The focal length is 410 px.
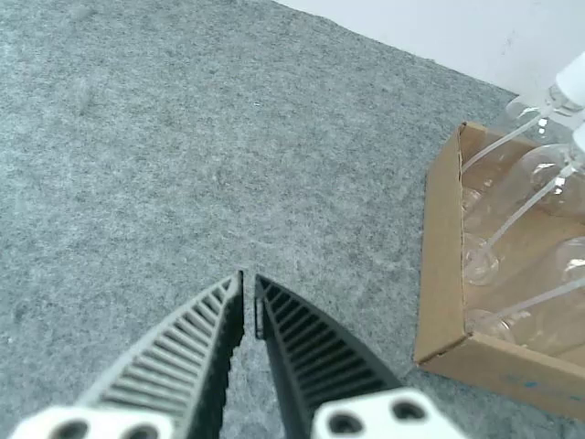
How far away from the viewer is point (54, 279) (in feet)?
0.974

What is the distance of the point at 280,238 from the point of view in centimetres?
35.3

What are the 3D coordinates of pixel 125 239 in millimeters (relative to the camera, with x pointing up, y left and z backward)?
(-16, 123, -320)

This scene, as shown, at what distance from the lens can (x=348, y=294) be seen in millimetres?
345

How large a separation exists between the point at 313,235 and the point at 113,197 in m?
0.167

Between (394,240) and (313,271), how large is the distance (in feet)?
0.274

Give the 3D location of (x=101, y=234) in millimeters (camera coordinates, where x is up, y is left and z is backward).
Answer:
(-12, 141, -318)

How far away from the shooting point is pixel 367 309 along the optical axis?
343mm

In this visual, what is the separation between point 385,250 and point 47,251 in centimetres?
27.1

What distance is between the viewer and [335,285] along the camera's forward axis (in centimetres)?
34.7

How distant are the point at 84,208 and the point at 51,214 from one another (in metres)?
0.023

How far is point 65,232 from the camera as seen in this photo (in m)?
0.312

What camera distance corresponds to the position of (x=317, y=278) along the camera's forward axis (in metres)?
0.346

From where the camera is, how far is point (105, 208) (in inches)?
12.91

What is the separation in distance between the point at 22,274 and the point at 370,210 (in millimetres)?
283

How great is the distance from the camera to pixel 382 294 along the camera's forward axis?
13.75 inches

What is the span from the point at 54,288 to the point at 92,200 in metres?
0.073

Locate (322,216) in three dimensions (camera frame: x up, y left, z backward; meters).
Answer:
(0.002, -0.032, -0.370)
